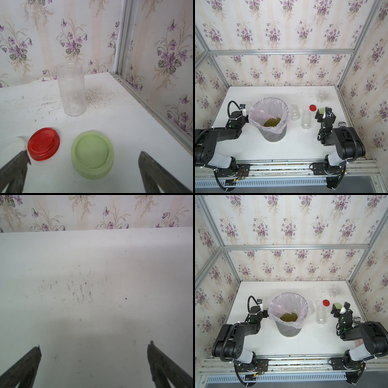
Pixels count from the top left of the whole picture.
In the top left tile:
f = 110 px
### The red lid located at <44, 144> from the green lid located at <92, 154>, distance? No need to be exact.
10 cm

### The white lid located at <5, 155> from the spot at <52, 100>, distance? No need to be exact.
18 cm

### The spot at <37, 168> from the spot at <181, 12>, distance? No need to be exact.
46 cm

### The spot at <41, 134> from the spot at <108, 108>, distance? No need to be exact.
19 cm

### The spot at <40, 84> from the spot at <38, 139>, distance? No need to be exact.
26 cm

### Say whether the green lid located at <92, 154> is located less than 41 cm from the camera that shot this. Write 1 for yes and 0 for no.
1

